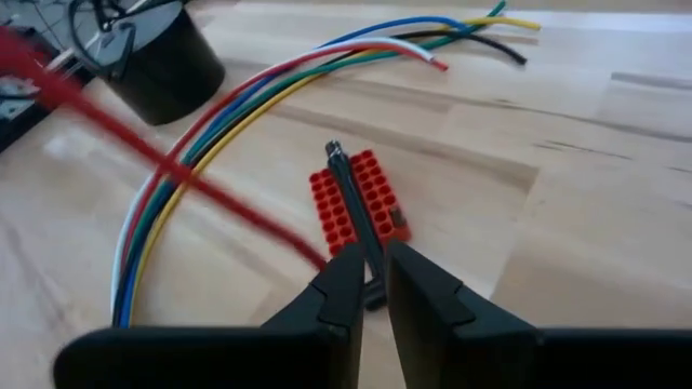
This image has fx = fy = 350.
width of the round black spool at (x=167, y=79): 0.09 m
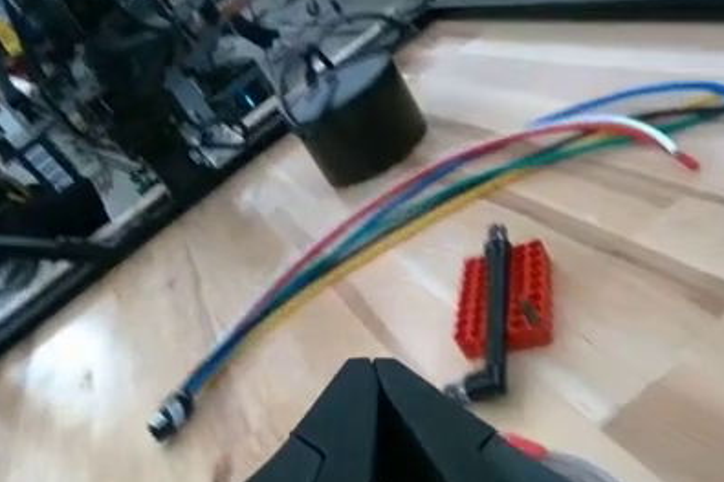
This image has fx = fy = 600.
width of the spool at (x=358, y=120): 0.10 m
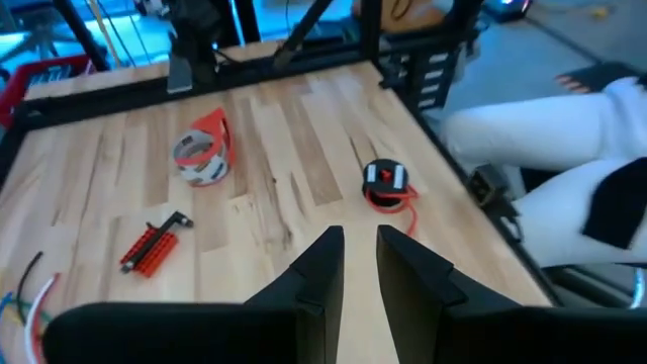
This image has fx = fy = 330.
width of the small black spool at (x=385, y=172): 0.06 m
